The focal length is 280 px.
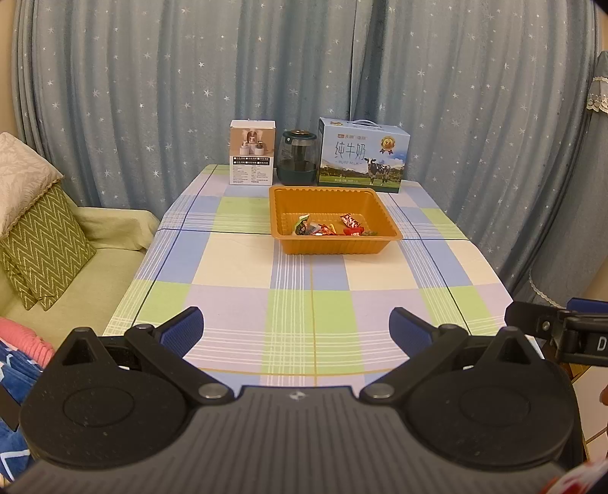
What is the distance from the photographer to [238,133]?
76.8cm

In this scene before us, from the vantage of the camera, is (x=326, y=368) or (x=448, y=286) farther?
(x=448, y=286)

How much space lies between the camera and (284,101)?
972 millimetres

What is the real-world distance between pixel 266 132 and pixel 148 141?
0.534m

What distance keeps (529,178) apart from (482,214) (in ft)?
1.090

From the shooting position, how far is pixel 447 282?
54.6cm

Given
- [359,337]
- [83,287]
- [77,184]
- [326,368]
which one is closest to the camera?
[326,368]

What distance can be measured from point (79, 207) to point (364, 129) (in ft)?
4.013

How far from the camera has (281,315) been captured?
0.459m

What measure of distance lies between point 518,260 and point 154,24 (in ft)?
6.900

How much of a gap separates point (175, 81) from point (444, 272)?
1.055 m

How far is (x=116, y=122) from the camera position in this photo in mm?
941

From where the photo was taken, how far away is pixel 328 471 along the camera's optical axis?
0.037 m

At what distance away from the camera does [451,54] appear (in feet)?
2.536

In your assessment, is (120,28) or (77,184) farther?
(77,184)

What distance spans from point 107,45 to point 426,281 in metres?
1.354

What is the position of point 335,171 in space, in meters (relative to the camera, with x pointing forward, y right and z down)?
(0.850, 0.121, -0.210)

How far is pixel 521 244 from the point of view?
4.032ft

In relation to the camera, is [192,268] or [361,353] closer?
[361,353]

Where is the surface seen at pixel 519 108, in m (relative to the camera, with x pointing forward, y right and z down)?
(0.870, 1.008, -0.594)

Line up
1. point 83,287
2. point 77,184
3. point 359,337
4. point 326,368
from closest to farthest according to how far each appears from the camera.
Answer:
point 326,368 < point 359,337 < point 83,287 < point 77,184

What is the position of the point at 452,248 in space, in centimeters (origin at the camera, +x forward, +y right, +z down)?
(65.3, 40.4, 2.1)

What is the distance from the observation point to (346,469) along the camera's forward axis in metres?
0.037
